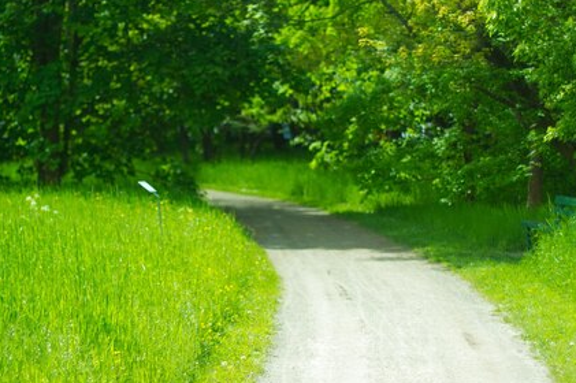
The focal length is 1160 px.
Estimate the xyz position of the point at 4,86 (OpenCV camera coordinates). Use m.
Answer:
(-5.82, -2.15, 23.88)

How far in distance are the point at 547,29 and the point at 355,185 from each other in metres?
12.5

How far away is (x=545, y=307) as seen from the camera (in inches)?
496

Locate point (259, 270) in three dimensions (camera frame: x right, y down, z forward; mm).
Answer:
(-391, 1070, 15829)

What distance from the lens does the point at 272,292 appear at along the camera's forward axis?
47.3 ft

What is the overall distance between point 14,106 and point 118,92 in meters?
2.17

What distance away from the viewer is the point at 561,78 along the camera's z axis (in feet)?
48.9

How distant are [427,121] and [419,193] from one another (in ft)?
5.09

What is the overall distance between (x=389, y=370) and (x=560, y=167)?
415 inches

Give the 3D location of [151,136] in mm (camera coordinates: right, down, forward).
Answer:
(-3004, -1217, 25510)

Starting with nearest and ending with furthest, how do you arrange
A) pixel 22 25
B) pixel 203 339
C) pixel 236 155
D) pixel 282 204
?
pixel 203 339 → pixel 22 25 → pixel 282 204 → pixel 236 155

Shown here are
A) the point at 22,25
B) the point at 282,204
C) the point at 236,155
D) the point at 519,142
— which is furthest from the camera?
the point at 236,155

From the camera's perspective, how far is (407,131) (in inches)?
955

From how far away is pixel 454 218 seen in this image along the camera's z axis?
20.6 meters

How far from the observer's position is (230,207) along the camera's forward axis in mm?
28236

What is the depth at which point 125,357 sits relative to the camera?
935 centimetres

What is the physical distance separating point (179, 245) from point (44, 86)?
32.7 ft

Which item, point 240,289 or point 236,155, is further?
point 236,155

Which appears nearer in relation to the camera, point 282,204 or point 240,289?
point 240,289

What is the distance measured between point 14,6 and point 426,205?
9133mm

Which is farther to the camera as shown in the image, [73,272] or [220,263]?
[220,263]

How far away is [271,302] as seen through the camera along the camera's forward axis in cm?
1363

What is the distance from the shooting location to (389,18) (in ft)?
69.3
